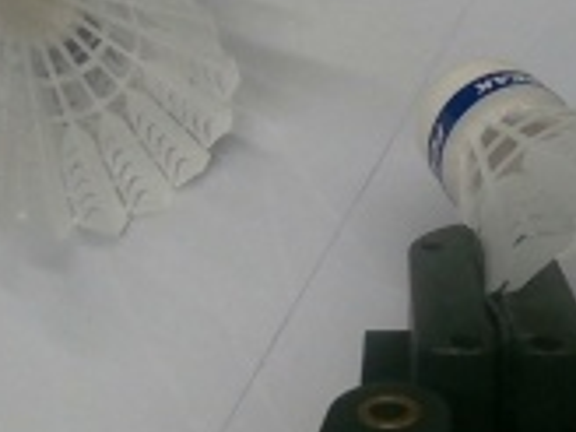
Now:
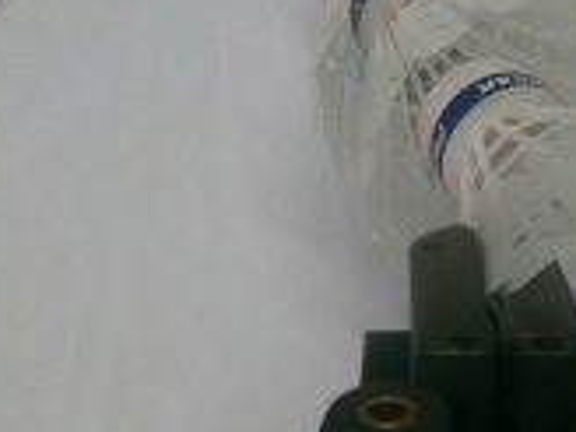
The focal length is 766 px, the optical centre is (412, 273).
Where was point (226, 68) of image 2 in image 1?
out of view
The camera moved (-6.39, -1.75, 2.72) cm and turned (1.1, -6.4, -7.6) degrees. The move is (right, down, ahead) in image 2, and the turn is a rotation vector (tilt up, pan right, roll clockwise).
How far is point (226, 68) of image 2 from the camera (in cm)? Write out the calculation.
Match in image 1: out of view, so can't triangulate
Depth ≈ 20.7 cm
